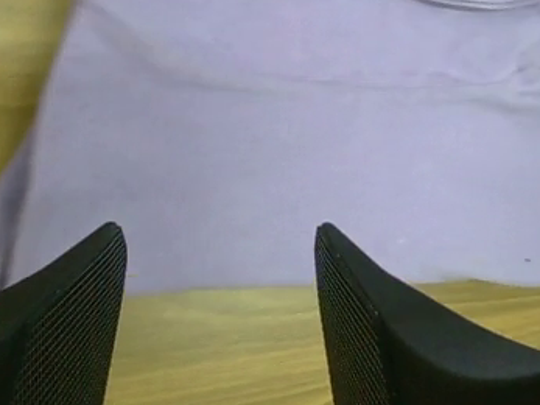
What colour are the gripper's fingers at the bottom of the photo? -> The gripper's fingers are black.
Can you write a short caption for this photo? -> A robot gripper is held over a pale piece of cloth laid out on a table.
If you measured straight from the surface at 481,88 to the shirt near 363,91 with a ruler, what would you get (inches)? Roughly is fine. Write numbers in words. -> Three inches
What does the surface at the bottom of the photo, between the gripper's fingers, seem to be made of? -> Wood, or something wood-like
Could you estimate how far the shirt near 363,91 is from the camera (inches)? Roughly is fine. Write numbers in words. -> Eleven inches
